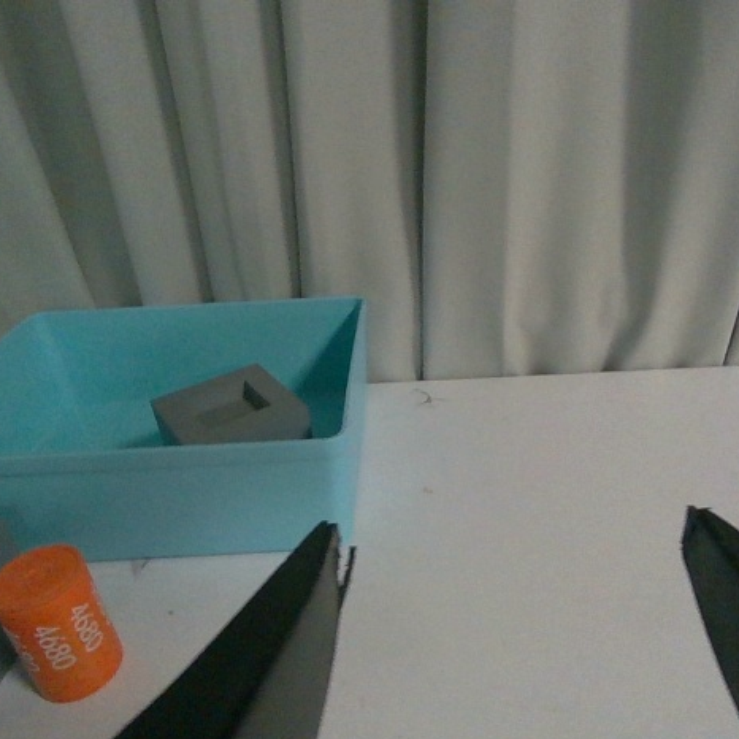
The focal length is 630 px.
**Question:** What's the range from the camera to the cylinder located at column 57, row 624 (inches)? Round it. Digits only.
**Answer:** 13

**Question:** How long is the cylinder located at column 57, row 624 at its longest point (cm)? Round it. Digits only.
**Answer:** 9

